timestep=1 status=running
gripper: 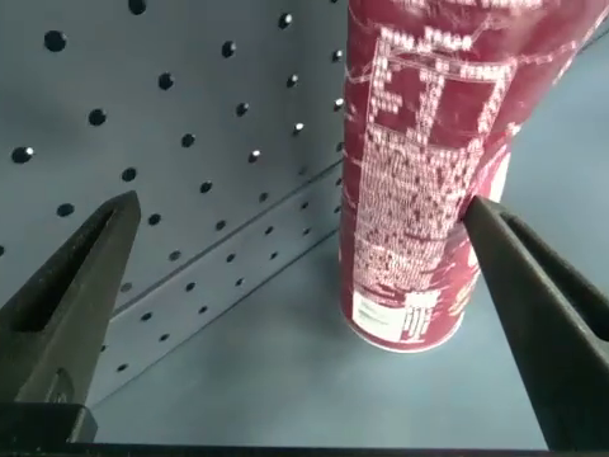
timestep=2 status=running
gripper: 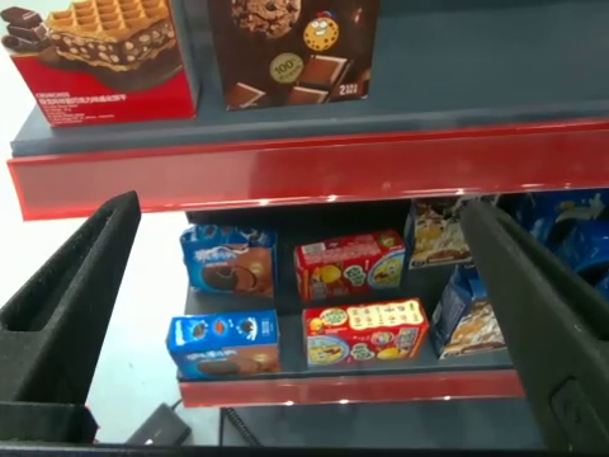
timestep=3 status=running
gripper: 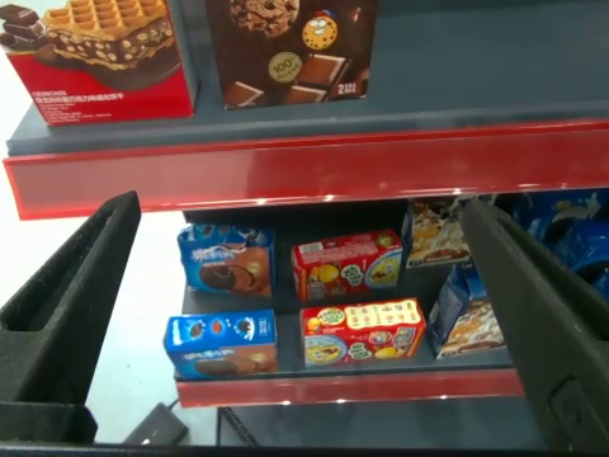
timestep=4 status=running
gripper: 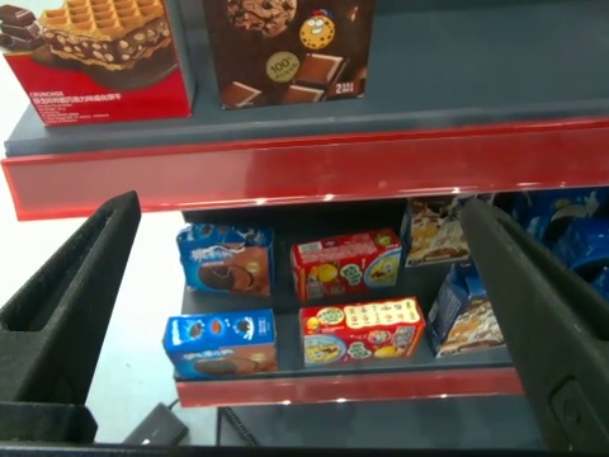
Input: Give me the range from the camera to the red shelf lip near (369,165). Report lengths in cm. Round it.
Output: 25 centimeters
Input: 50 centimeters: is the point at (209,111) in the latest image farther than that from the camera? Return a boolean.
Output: false
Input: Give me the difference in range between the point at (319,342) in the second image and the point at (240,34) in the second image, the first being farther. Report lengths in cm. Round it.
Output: 28 centimeters
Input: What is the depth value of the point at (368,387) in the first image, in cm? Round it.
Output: 20 centimeters
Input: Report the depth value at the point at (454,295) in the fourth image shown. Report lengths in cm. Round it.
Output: 47 centimeters
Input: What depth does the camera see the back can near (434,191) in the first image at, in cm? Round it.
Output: 13 centimeters
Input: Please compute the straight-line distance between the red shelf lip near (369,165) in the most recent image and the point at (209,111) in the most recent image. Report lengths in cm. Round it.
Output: 10 centimeters
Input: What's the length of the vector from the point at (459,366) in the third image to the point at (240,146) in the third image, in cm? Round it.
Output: 44 centimeters
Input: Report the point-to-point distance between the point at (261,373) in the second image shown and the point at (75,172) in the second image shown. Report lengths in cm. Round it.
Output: 37 centimeters
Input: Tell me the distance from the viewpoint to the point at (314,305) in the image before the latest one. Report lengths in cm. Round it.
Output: 59 centimeters
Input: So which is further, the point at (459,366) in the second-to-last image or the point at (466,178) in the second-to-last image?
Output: the point at (459,366) in the second-to-last image
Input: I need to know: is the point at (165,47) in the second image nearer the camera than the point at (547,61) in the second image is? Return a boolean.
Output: true
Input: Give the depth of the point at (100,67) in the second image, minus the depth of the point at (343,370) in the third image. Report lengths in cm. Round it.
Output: -30 centimeters
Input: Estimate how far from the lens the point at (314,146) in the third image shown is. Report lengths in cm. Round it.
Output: 24 centimeters
